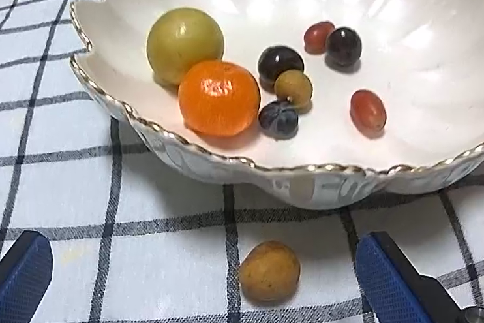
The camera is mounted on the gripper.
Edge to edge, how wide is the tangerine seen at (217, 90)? It measures about 1.7 inches.
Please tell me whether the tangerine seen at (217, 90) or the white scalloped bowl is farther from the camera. The white scalloped bowl is further.
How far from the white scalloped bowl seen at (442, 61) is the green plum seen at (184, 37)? The distance is about 7.1 inches.
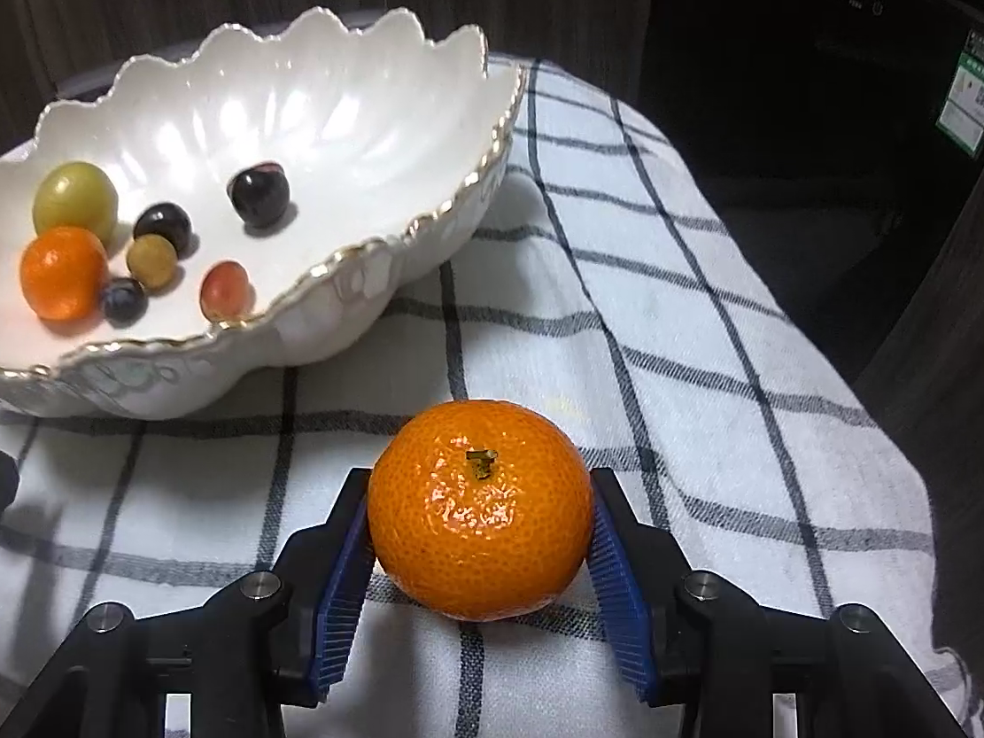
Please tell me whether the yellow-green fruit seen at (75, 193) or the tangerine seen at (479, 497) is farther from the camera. The yellow-green fruit is further.
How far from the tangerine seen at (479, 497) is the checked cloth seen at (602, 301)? The distance is about 4.9 inches.
